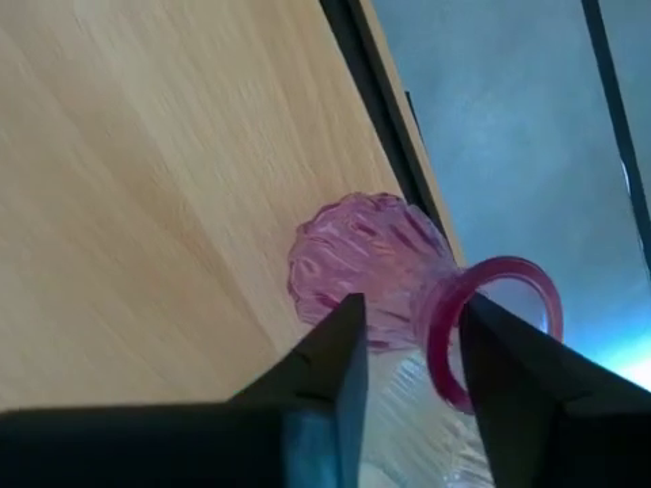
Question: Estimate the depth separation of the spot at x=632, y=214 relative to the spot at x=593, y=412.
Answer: 137.3 cm

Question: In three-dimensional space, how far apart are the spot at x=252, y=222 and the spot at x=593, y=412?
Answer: 15.1 cm

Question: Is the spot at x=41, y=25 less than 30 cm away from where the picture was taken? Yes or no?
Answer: yes

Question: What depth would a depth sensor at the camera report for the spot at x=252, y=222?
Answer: 18.7 cm

